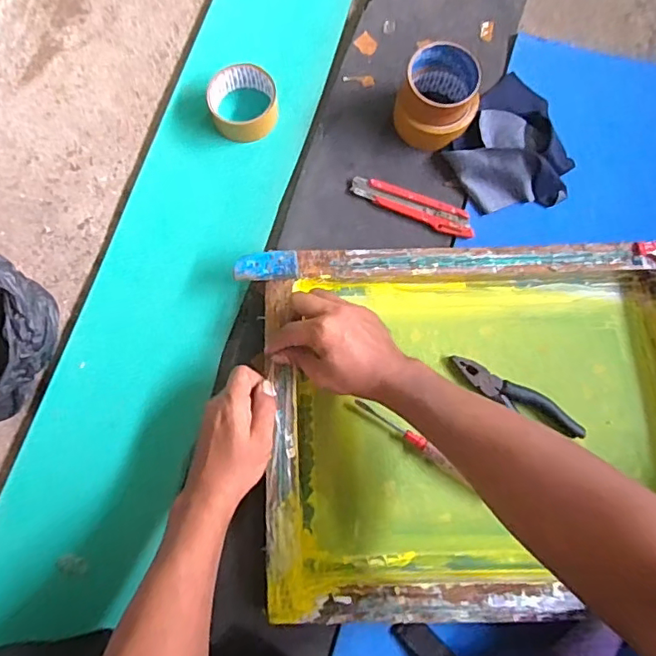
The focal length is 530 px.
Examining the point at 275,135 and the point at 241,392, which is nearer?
the point at 241,392

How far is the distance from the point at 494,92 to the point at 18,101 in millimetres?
626

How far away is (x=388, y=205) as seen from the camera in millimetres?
632

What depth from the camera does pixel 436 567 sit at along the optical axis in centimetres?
57.4

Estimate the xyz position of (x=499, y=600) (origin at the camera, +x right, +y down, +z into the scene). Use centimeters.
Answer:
(15.3, 24.2, 54.1)

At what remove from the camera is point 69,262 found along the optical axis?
615 millimetres

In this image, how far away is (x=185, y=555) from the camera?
0.452 m

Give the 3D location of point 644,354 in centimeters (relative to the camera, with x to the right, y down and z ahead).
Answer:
(34.6, 2.2, 62.5)

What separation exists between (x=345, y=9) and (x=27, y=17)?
44.6 centimetres

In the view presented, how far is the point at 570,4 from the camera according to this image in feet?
2.285

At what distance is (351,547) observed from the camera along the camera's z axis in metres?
0.573

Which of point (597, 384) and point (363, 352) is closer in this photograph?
point (363, 352)

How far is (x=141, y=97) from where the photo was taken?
0.650 meters

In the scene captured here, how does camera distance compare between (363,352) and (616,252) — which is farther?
(616,252)

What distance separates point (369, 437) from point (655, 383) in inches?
12.42

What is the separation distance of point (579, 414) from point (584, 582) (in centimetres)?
23.8

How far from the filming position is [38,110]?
640 mm

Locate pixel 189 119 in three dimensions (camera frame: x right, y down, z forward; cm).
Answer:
(-17.5, -26.4, 62.1)

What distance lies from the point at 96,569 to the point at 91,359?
0.214 m

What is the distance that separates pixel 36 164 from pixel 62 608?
50.3cm

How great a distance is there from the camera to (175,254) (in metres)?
0.610
